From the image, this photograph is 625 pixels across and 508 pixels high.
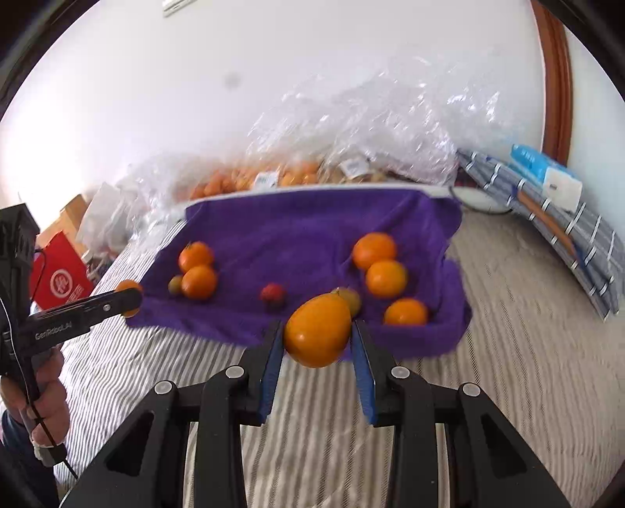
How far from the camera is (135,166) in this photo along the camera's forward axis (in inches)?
11.93

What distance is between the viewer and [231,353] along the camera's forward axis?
0.196 meters

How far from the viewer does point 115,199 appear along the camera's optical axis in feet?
1.442

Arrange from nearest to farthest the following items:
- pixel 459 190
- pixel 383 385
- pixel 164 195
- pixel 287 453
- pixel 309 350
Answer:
1. pixel 383 385
2. pixel 309 350
3. pixel 287 453
4. pixel 459 190
5. pixel 164 195

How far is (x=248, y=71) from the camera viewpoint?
34.2 cm

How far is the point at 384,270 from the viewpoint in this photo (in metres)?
0.192

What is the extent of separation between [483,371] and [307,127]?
17.45 inches

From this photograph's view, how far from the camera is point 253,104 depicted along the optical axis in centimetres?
38.8

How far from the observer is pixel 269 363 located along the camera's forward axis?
0.086m

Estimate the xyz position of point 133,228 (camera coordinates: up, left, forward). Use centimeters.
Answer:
(6.6, 32.7, 33.3)

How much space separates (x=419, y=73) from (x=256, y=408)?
389mm

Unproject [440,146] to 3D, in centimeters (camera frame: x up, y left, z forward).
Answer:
(16.2, -16.7, 26.7)

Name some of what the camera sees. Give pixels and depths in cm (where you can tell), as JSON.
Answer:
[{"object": "red fruit", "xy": [272, 292], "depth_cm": 21.1}, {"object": "blue pack", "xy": [535, 164]}, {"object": "green fruit", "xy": [349, 298]}, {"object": "red bag", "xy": [62, 281]}, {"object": "oval orange fruit", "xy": [316, 330], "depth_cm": 10.7}]

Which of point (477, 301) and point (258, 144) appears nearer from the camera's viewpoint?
point (477, 301)

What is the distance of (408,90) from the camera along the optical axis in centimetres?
26.5

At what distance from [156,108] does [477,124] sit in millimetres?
642

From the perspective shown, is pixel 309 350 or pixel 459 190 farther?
pixel 459 190

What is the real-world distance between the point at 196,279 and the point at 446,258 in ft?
0.800
